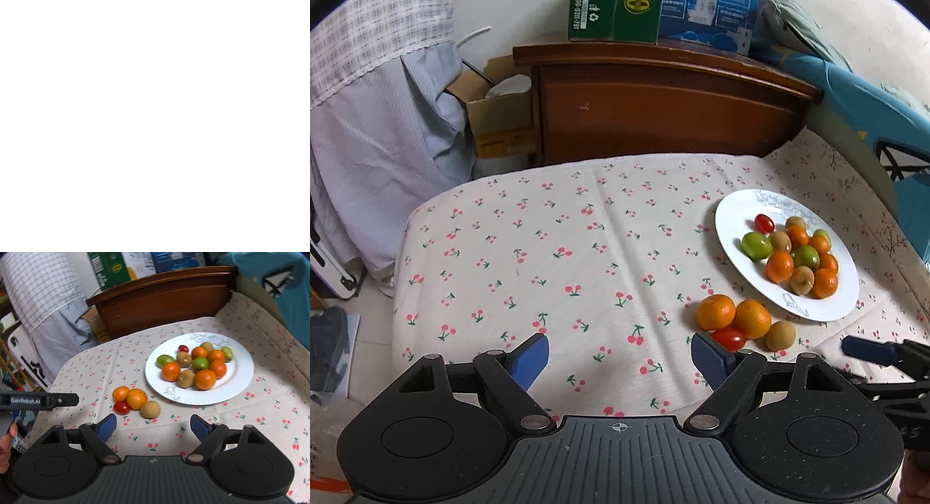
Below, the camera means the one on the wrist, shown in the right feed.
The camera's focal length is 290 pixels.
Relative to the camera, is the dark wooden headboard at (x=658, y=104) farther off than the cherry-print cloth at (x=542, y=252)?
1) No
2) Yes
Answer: 2
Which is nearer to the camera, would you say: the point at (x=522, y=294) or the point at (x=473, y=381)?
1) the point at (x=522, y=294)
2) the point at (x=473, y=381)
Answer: 2
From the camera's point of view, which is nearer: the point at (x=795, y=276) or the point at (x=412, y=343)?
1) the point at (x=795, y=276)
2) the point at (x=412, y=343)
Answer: 2
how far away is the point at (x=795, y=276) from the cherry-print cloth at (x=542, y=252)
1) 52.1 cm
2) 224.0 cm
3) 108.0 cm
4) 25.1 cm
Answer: 4
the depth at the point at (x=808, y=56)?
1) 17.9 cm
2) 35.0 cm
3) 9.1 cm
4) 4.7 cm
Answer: 2
